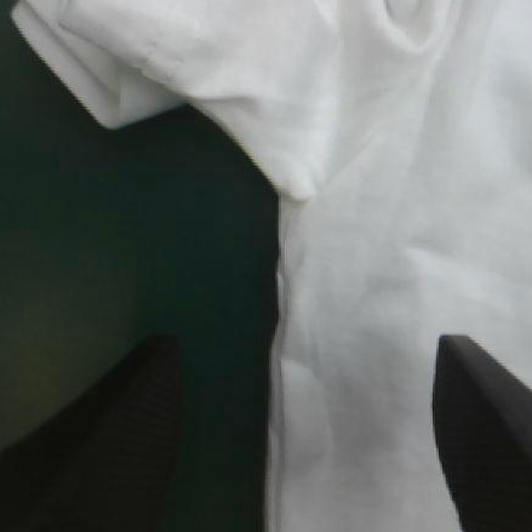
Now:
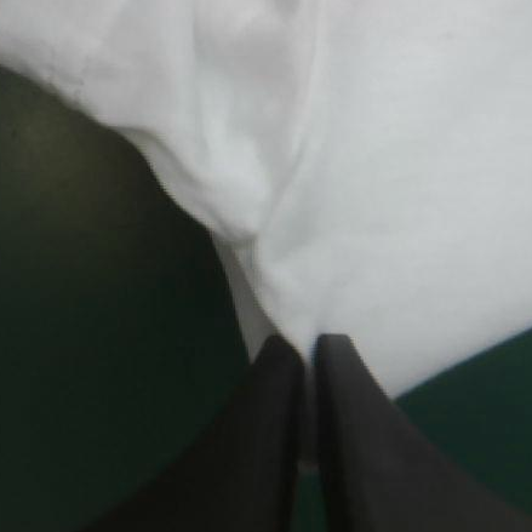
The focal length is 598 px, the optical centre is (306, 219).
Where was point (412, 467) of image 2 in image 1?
on the gripper
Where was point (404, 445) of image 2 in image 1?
on the gripper
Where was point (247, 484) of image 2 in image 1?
on the gripper
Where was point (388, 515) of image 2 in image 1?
on the gripper
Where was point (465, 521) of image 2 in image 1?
on the gripper
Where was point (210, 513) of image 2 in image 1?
on the gripper
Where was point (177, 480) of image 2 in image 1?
on the gripper
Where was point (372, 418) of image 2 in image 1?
on the gripper
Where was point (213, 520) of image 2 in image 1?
on the gripper
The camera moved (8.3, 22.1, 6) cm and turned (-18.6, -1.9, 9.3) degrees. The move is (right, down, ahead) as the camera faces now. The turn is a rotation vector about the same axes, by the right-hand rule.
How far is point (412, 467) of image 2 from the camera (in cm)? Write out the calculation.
Match in image 1: it moves with the camera, so can't triangulate
Depth by eye ≈ 7.3 cm
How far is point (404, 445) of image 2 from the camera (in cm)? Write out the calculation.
Match in image 1: it moves with the camera, so can't triangulate
Depth by eye ≈ 7.8 cm
